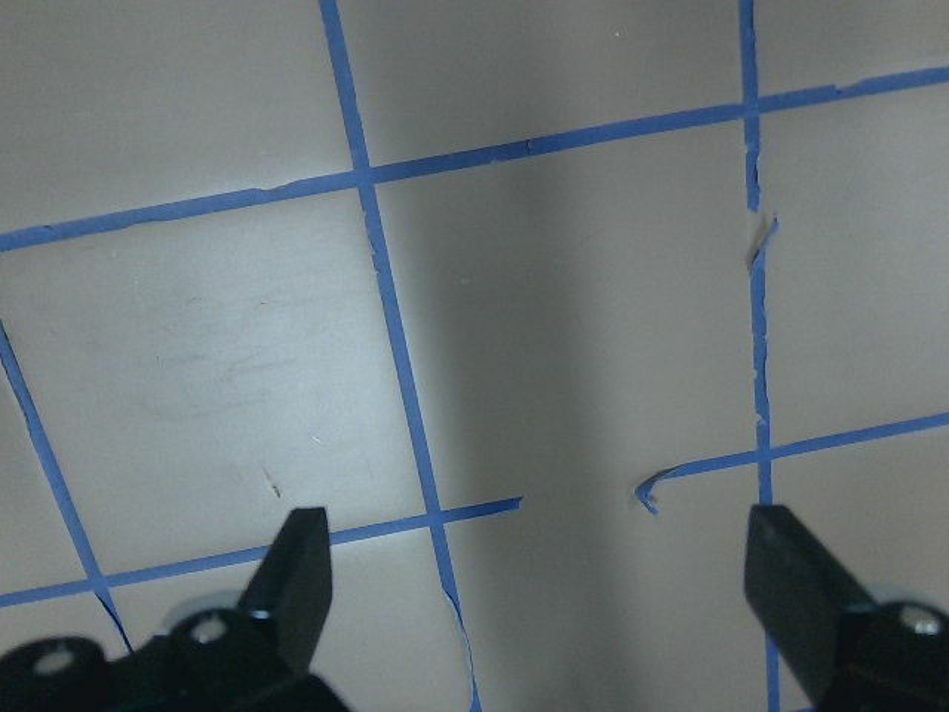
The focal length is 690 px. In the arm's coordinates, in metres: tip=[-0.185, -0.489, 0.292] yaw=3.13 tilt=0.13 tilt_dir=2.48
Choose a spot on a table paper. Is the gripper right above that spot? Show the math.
Table paper: pixel (521, 298)
Where the gripper would land: (467, 285)
Error right in the picture ≈ 0.034 m
Error up in the picture ≈ -0.010 m
Picture right, in the arm's axes = (cos(yaw), sin(yaw)) = (cos(3.13), sin(3.13)) = (-1.000, 0.012)
Picture up, in the arm's axes = (-sin(yaw), cos(yaw)) = (-0.012, -1.000)
Move = error right · picture right + error up · picture up = 0.034 · (-1.000, 0.012) + (-0.010) · (-0.012, -1.000) = (-0.034, 0.010) m
Goal = tip + move = (-0.185, -0.489) + (-0.034, 0.010) = (-0.219, -0.479) m
Length of the move = √((-0.034)² + 0.010²) = 0.035 m
Lined up (within 0.02 m)? 0.035 ≥ 0.02, so no
